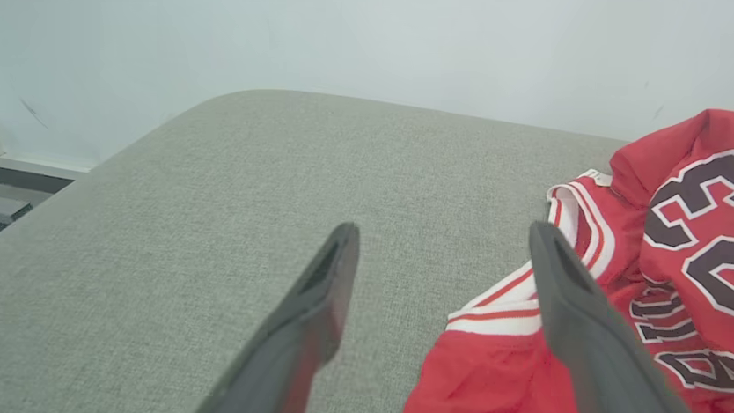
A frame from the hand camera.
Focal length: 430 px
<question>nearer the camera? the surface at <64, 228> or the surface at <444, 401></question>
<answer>the surface at <444, 401></answer>
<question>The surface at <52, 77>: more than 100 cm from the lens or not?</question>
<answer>nope</answer>
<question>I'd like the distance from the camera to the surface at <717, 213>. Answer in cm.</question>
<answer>approximately 20.8 cm</answer>
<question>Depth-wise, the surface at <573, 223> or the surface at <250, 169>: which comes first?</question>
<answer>the surface at <573, 223></answer>
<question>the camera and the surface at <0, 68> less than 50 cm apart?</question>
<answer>nope</answer>
